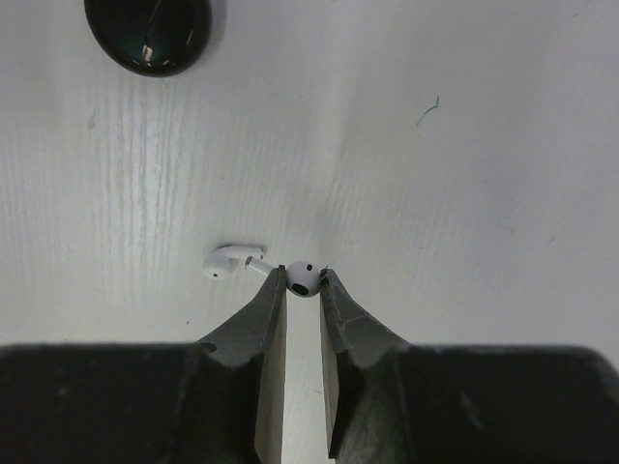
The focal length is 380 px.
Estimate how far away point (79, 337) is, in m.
0.214
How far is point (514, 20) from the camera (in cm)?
17.5
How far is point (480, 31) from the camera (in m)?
0.175
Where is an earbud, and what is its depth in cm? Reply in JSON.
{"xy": [222, 261], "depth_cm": 20.2}
